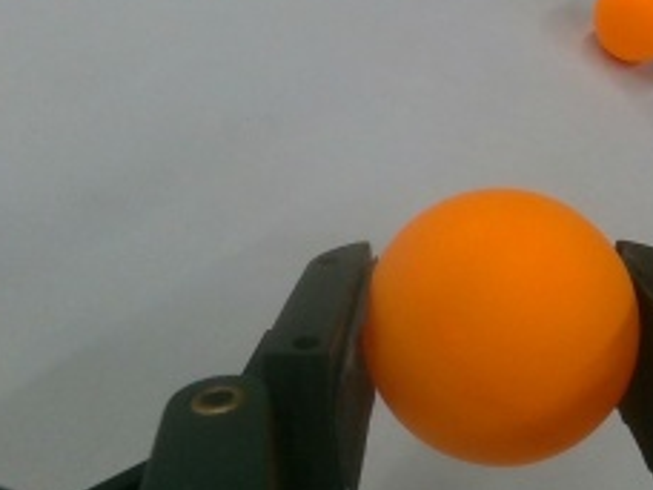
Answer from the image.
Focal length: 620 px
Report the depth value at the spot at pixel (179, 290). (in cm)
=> 17.8 cm
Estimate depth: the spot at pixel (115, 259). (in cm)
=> 18.2 cm
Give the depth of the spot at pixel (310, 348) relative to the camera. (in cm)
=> 7.5 cm
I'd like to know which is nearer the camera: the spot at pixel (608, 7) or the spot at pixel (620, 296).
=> the spot at pixel (620, 296)
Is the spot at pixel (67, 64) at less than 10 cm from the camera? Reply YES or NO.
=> NO
